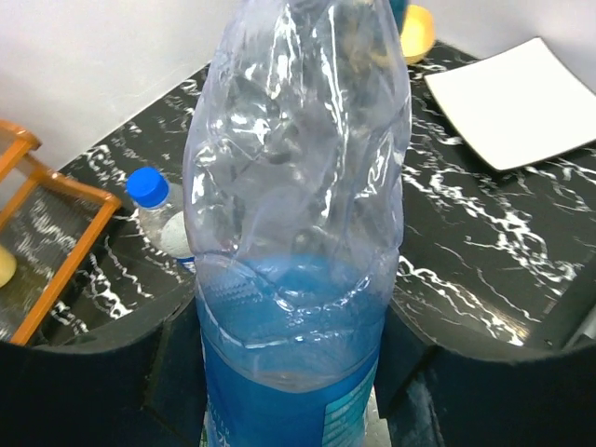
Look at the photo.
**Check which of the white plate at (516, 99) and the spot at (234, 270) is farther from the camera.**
The more distant is the white plate at (516, 99).

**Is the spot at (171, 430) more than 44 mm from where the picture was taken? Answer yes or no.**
Yes

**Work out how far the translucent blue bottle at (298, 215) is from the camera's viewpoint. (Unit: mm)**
Roughly 81 mm from the viewpoint.

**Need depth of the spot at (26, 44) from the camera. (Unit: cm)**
Somewhere near 50.2 cm.

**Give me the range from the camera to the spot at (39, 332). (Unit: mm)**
Roughly 497 mm.

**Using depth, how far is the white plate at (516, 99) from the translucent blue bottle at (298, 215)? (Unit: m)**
0.621 m

